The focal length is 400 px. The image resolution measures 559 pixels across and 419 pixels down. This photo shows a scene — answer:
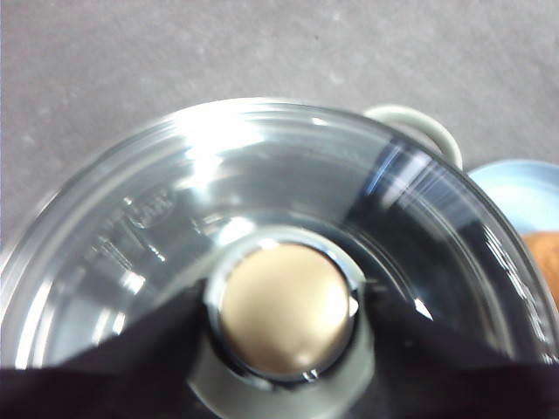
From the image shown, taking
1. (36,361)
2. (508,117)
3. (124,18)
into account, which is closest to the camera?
(36,361)

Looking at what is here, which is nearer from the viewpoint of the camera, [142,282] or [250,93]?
[142,282]

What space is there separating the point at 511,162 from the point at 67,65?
1.410 feet

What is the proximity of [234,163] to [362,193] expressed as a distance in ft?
0.244

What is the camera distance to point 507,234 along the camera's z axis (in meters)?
0.198

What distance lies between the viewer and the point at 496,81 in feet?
1.377

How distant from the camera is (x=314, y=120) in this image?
219mm

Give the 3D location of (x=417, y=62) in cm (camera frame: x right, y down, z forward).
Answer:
(14.1, -15.8, 42.5)

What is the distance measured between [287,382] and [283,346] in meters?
0.012

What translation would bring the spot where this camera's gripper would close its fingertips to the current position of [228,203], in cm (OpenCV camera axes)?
(-3.3, -3.1, 9.8)

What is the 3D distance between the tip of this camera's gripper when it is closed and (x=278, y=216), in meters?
0.105

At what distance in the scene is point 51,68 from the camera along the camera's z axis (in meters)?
0.394

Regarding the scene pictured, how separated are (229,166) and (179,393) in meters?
0.139

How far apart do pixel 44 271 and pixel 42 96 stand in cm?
26.9

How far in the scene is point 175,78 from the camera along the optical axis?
1.305ft

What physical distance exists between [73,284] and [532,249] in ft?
0.995

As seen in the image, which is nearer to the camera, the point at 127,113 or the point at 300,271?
the point at 300,271

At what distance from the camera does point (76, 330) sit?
19.1 centimetres

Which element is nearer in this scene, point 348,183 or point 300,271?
point 300,271

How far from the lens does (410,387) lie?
9.6 cm

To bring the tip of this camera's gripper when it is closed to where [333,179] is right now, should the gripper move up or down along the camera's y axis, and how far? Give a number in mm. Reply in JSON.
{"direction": "up", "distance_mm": 45}

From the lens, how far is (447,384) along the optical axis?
0.079 meters

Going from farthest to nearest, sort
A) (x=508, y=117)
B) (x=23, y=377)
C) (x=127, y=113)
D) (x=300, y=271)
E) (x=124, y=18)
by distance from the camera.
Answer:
(x=124, y=18) → (x=508, y=117) → (x=127, y=113) → (x=300, y=271) → (x=23, y=377)

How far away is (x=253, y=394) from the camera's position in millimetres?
122

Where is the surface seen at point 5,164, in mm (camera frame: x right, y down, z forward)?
(-247, -40, 350)

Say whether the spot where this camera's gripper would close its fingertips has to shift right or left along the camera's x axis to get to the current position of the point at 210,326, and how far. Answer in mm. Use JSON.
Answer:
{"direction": "left", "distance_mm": 22}

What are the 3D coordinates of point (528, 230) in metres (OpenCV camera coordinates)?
(0.209, 0.017, 0.344)
